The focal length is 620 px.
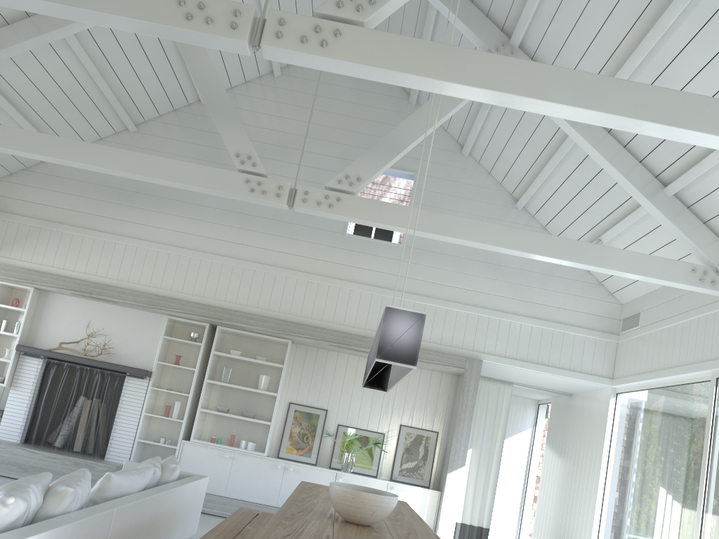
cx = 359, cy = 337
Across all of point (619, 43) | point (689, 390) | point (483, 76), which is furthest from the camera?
point (689, 390)

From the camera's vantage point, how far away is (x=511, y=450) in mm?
10564

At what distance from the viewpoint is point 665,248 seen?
6309 mm

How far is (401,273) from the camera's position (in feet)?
25.5

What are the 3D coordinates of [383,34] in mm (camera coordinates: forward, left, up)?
(3214, -122, 1572)

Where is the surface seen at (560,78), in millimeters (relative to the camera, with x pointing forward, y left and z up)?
(3208, -1043, 1344)

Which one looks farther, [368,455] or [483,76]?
[368,455]

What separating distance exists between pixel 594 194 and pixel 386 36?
4.11 meters

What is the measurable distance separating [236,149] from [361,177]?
1144mm

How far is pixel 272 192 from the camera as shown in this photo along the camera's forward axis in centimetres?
549

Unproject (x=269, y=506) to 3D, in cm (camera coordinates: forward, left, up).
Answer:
(734, 106, -200)

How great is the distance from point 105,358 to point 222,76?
3817mm

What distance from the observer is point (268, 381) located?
7.72 meters

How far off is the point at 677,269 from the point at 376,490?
3.64 metres

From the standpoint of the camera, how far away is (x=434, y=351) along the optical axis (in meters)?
7.56

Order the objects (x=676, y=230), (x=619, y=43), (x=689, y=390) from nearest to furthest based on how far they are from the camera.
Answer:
(x=619, y=43)
(x=676, y=230)
(x=689, y=390)

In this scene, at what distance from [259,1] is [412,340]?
5.51 meters

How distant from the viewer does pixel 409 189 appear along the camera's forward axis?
11581 mm

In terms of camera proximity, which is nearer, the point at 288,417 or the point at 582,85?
the point at 582,85

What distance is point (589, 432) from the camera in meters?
8.06

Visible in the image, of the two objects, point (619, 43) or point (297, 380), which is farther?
point (297, 380)

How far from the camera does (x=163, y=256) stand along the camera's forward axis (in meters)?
7.72

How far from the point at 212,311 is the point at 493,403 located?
4147 millimetres
